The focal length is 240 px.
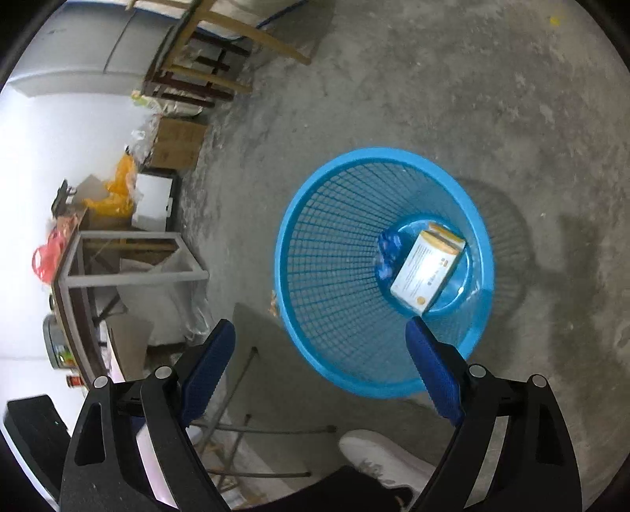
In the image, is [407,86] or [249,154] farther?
[249,154]

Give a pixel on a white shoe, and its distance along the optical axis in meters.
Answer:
(382, 457), 0.376 meters

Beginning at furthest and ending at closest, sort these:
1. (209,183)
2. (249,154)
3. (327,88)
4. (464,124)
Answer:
1. (209,183)
2. (249,154)
3. (327,88)
4. (464,124)

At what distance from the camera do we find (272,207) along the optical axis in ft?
2.197

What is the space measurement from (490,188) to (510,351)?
0.843 feet

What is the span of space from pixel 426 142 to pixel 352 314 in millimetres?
321

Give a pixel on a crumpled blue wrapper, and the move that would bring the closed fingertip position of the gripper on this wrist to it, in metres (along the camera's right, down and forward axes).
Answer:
(388, 252), offset (0.116, -0.052, 0.268)

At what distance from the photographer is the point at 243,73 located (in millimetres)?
826

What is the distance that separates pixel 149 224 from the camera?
4.301 feet

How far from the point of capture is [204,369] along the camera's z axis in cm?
7.9

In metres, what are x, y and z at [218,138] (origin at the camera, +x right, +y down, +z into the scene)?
(-0.473, -0.576, 0.961)

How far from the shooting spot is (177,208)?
138.7 cm

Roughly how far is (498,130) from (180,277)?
1109 millimetres

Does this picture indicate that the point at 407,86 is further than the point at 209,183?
No

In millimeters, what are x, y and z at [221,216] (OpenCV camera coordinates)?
(-397, -180, 910)

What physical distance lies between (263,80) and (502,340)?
1045mm

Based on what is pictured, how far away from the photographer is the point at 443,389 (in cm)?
7.0

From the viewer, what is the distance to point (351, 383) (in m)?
0.227

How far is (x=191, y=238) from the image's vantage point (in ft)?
3.918
